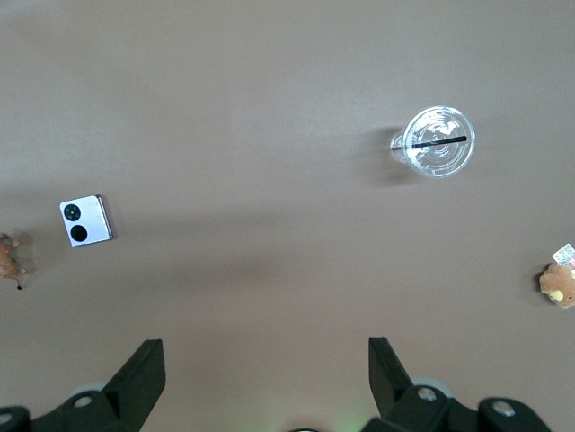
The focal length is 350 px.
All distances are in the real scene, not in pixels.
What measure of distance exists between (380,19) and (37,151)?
65.6 cm

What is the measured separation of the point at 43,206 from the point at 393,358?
2.400 feet

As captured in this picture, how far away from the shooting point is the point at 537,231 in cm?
63.0

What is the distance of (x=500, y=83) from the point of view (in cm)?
58.9

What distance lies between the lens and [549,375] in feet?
2.220

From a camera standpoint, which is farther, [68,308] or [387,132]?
[68,308]

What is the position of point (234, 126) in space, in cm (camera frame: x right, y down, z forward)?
(-9.9, -16.1, 61.8)

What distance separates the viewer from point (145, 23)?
1.946 ft

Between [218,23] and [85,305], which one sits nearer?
[218,23]

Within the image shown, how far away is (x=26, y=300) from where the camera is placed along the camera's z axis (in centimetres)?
68.5

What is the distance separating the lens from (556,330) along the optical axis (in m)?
0.661

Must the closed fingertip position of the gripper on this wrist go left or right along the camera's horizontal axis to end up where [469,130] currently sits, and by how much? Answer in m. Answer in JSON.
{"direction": "right", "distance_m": 0.252}

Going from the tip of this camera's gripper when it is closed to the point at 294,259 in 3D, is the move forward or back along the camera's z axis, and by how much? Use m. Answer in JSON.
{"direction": "forward", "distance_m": 0.491}

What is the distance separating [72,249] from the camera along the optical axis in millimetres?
665

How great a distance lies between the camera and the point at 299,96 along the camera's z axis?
60.6 centimetres

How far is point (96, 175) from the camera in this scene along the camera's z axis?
0.640m

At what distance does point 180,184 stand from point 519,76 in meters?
0.621

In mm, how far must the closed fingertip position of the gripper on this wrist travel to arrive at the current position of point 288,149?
492

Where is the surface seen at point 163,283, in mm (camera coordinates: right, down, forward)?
(-243, 129, 671)

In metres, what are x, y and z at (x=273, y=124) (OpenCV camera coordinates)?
(-0.029, -0.164, 0.615)

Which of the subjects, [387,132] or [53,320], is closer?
[387,132]

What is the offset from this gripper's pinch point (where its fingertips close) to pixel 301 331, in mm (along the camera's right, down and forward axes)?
(34, 163, 514)

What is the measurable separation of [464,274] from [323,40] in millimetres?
493

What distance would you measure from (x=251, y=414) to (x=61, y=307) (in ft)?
1.440

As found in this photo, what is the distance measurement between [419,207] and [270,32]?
401 millimetres
